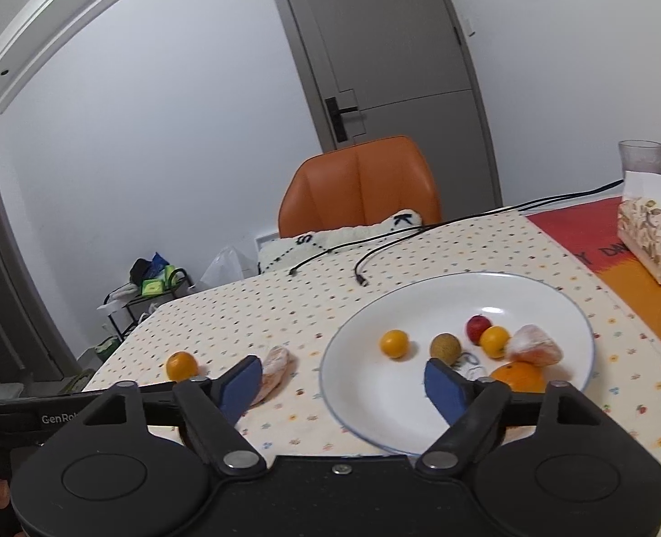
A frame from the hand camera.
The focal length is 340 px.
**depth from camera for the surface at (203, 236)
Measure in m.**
1.886

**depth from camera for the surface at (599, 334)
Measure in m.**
0.216

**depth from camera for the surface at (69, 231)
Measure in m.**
1.919

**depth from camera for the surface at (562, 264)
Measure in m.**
0.331

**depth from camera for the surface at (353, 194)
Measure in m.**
0.959

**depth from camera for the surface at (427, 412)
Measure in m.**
0.219

